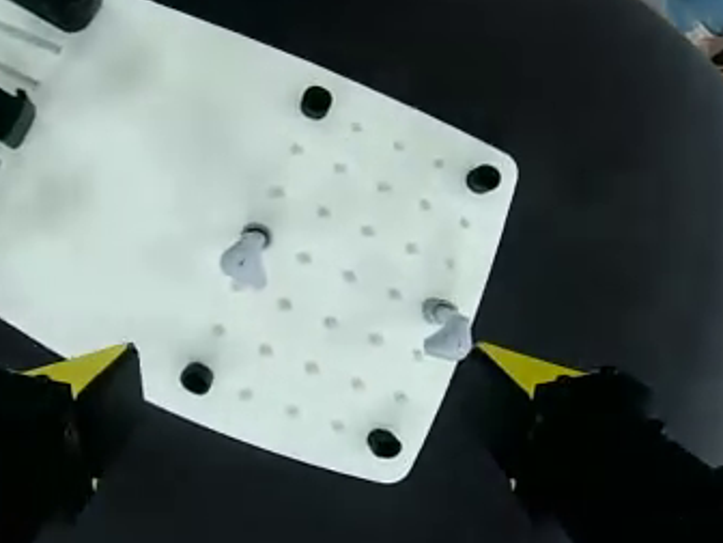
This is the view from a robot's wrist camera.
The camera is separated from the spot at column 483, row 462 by 205 mm.
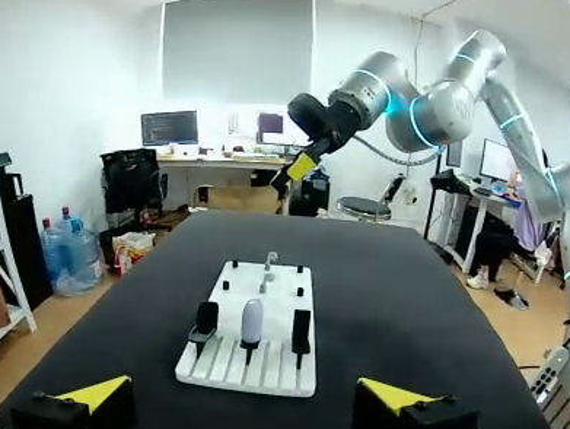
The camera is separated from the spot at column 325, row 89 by 2846 mm.
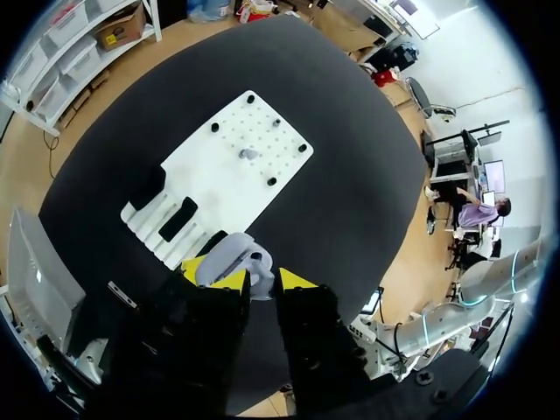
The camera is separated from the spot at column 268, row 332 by 272 mm.
